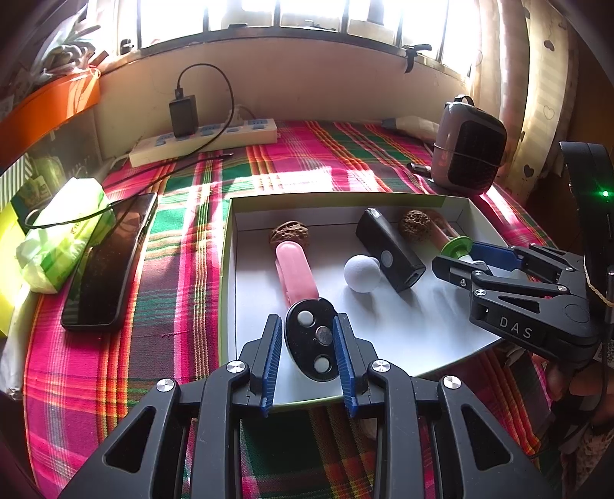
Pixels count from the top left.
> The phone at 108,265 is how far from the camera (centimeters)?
roughly 15.4 cm
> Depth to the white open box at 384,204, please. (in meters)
roughly 0.198 m
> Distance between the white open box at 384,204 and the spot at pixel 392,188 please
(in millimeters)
roughly 88 mm
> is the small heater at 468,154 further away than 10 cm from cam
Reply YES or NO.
YES
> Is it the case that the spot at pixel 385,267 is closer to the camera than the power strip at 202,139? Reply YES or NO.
YES
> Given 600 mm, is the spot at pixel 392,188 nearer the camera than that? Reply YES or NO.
YES
